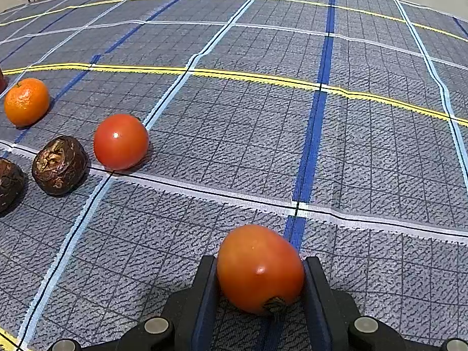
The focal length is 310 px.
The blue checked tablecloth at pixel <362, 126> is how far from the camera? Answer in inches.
The blue checked tablecloth at pixel <362, 126> sits 7 inches from the camera.

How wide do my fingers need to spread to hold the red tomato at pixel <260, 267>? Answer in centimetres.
In reality, the red tomato at pixel <260, 267> is 3 centimetres wide.

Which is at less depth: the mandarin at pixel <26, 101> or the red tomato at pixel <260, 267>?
In this photo, of the mandarin at pixel <26, 101> and the red tomato at pixel <260, 267>, the one closer to the camera is the red tomato.

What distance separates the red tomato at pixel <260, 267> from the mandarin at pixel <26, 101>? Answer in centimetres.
As the crow flies, the red tomato at pixel <260, 267> to the mandarin at pixel <26, 101> is 21 centimetres.

